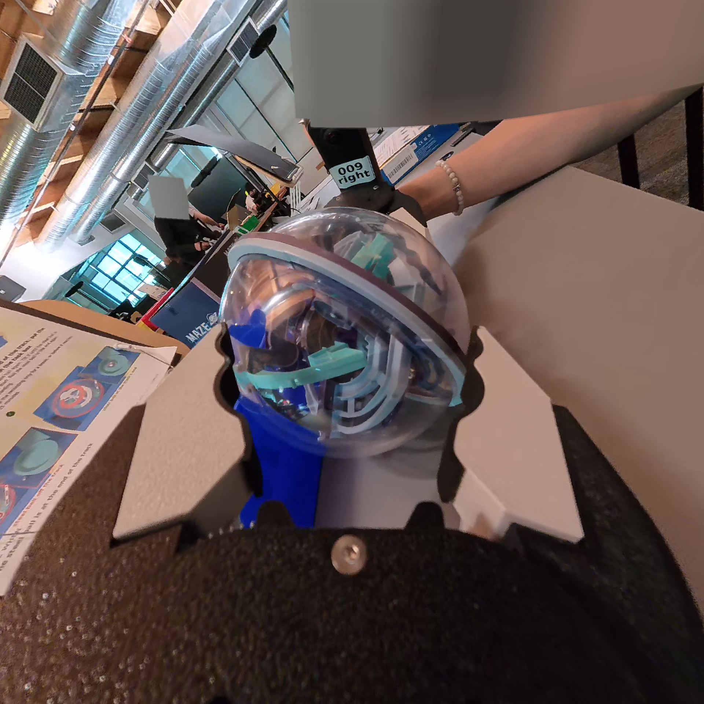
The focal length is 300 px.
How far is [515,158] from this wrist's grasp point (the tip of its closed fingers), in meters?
0.30

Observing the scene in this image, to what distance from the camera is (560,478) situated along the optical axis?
67 mm

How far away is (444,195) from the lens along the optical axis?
0.34m

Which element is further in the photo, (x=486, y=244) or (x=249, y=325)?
(x=486, y=244)

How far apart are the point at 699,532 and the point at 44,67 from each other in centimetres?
456.4

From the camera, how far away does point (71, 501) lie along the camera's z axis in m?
0.06

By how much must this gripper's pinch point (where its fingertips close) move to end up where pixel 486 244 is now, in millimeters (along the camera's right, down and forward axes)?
(144, -101, 164)

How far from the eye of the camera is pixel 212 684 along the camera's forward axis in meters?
0.04

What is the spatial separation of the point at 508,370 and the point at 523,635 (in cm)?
7.3

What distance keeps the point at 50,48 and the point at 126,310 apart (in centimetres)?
277.9

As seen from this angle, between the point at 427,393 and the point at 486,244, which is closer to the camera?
the point at 427,393

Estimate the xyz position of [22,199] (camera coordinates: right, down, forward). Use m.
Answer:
(-3.991, -1.850, 3.578)

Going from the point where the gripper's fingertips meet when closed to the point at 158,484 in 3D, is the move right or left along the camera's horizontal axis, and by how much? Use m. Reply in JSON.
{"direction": "left", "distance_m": 0.042}

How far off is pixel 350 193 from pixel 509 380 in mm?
275

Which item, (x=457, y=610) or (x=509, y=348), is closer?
(x=457, y=610)

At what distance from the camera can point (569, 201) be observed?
0.901 feet

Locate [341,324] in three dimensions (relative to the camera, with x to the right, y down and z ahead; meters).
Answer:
(-0.004, -0.012, 0.127)

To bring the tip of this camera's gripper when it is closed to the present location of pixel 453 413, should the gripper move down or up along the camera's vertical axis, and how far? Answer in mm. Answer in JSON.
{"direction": "down", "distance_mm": 58}

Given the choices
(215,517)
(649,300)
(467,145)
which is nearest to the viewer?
(215,517)

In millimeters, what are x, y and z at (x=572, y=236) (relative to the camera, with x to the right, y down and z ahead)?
(184, -97, 247)

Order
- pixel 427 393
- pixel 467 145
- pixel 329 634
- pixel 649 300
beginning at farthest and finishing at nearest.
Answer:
pixel 467 145
pixel 649 300
pixel 427 393
pixel 329 634

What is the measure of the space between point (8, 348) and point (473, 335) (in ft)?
1.70

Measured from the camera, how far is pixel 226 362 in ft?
0.33

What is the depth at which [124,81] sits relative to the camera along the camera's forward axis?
4.76 m

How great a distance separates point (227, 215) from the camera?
11.462ft

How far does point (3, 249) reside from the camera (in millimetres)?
4162

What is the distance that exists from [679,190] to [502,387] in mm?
1612
